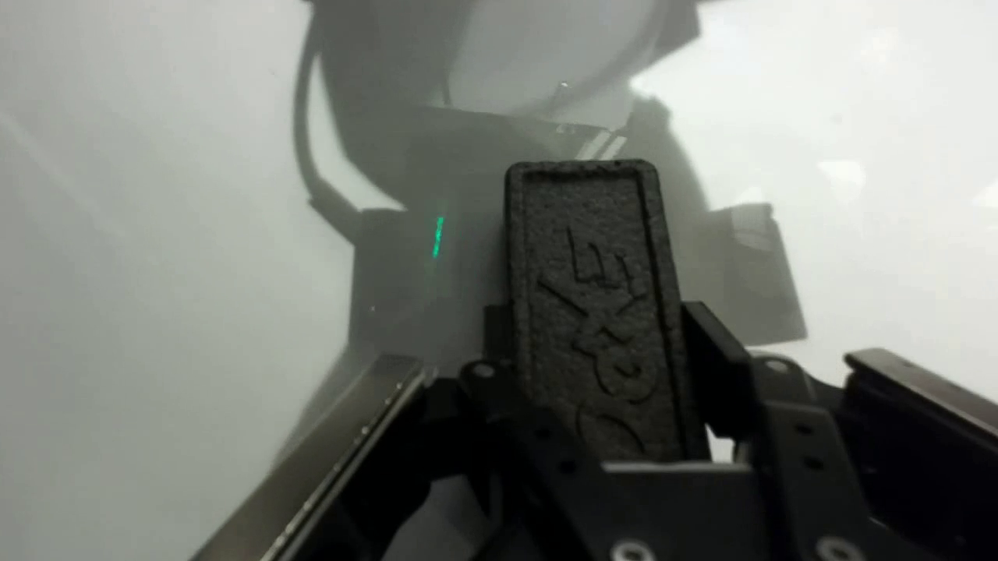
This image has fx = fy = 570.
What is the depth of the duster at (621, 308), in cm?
14.6
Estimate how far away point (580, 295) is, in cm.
14.5
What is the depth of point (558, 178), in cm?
16.3
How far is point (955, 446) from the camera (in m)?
0.100
